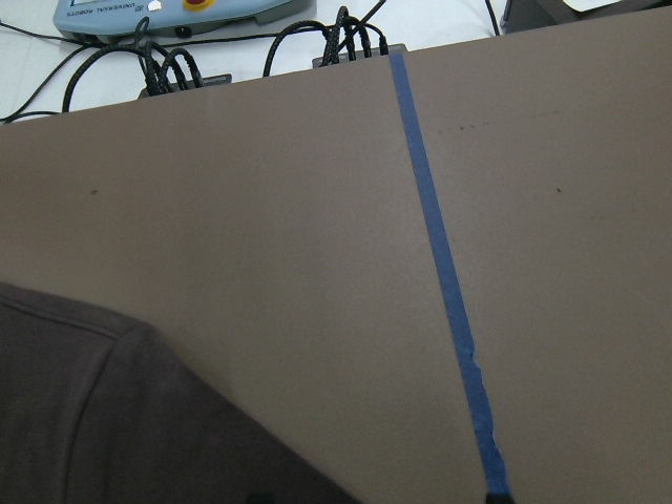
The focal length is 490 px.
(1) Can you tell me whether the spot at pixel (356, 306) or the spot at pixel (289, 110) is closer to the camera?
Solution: spot at pixel (356, 306)
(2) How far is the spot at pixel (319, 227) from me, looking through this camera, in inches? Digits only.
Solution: 11.6
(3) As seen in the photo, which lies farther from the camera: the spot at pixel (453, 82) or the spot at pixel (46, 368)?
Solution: spot at pixel (453, 82)
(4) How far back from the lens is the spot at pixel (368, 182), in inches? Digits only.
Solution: 12.0
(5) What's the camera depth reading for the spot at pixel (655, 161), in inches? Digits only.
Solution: 11.4
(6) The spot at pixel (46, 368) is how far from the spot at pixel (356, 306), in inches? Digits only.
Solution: 6.9
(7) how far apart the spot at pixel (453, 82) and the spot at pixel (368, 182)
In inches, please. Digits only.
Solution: 3.9
